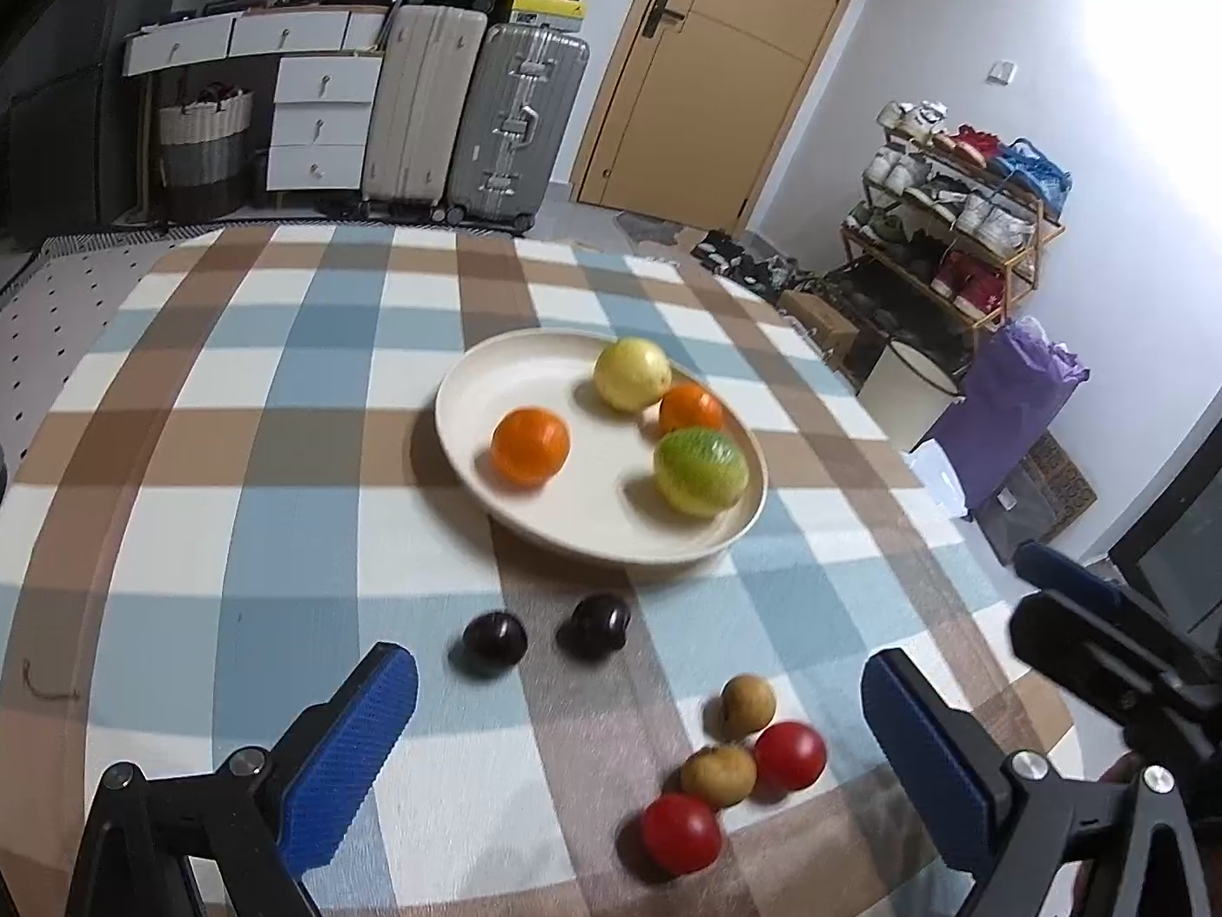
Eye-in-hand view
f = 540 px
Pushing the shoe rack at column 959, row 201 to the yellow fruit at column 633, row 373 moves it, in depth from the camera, closer
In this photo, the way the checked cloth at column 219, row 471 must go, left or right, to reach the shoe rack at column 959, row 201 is right.
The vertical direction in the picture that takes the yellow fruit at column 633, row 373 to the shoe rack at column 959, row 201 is up.
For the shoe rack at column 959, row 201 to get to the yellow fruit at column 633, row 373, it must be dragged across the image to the left.
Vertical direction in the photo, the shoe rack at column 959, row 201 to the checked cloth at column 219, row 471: down.
